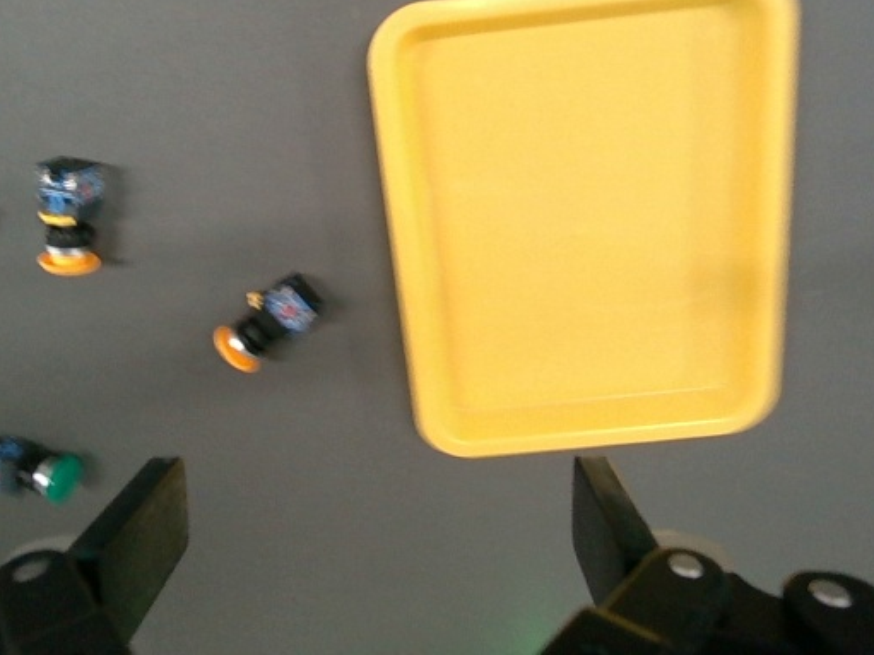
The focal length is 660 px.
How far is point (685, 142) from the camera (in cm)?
45.8
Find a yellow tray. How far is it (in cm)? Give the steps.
Position in the image: (585, 137)
Edge pixels: (392, 238), (790, 191)
Apparent size = √((790 − 392)² + (238 − 191)²) = 401 px
True size ≈ 27.0 cm
Depth = focal length × true size ÷ apparent size = 660 × 27.0 ÷ 401 = 44.4 cm
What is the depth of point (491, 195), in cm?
47.4
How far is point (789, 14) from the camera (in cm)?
40.7
